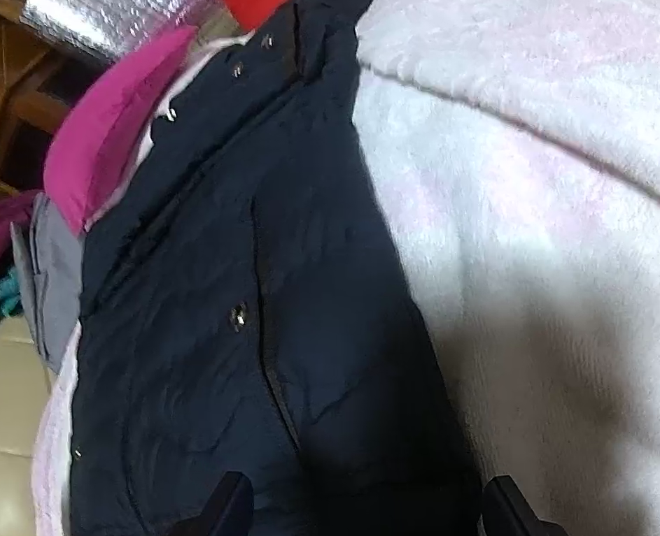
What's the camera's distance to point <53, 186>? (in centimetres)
66.9 cm
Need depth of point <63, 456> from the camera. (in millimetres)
496 mm
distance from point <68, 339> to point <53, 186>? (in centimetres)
30.9 cm
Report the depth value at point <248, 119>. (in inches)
12.1 in
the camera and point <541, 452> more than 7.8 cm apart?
yes
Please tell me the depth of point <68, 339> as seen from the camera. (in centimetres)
75.6 cm
